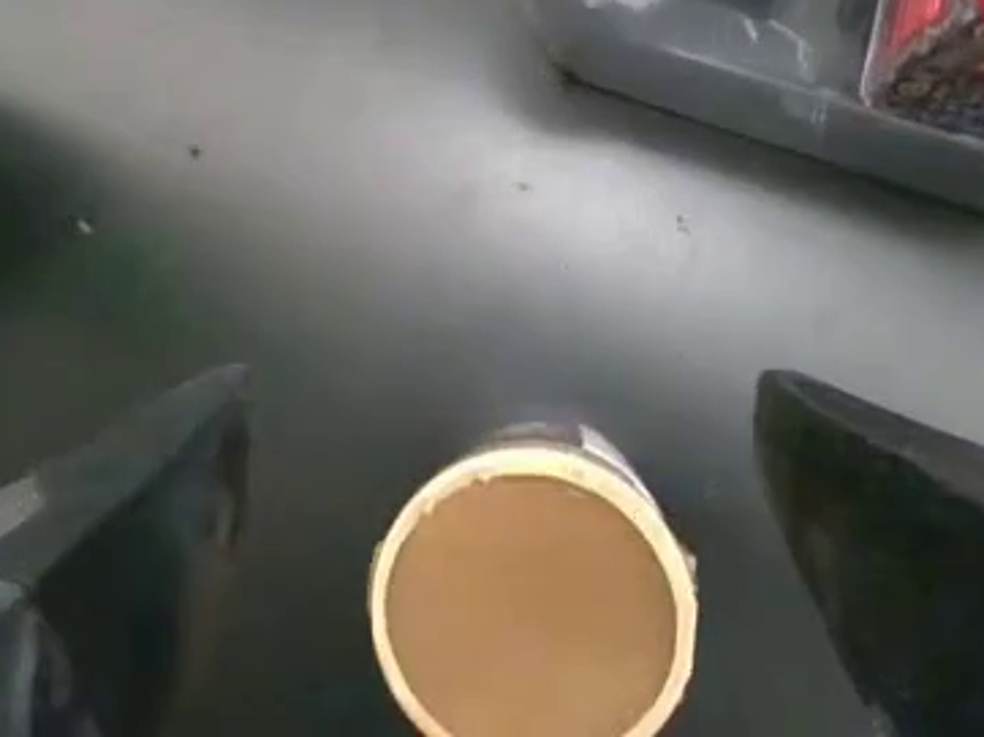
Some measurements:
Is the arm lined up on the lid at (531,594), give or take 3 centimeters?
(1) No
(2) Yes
1
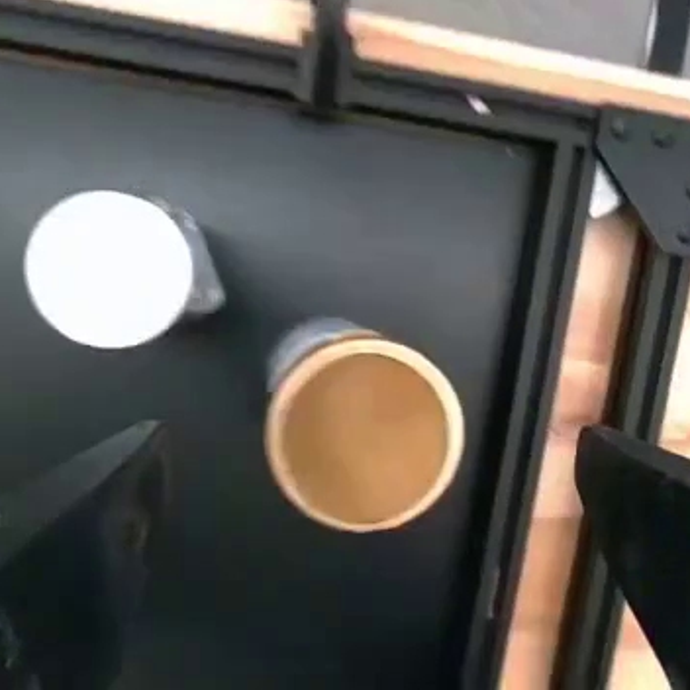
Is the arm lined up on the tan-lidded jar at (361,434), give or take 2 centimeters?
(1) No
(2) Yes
1
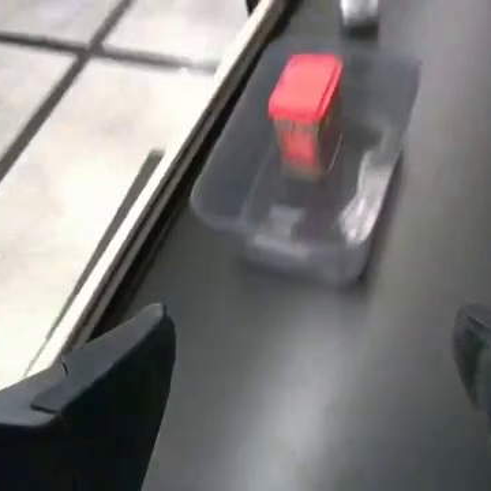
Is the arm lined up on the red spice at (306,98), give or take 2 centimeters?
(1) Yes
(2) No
2
